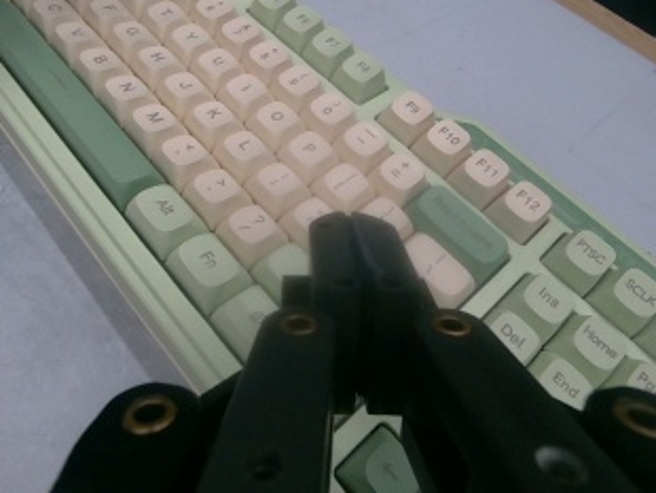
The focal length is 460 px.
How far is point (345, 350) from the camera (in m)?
0.080
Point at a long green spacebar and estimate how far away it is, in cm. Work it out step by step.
Location: (121, 170)
Edge pixels: (43, 113), (81, 83)
Apparent size = sqrt((81 - 43)**2 + (113 - 83)**2) = 48 px
Real size ~ 1.7 cm
Depth = focal length * real size / apparent size = 460 * 1.7 / 48 = 16.3 cm
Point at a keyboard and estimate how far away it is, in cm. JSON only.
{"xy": [204, 117], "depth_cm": 16.9}
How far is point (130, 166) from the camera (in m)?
0.152
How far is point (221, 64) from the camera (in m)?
0.185
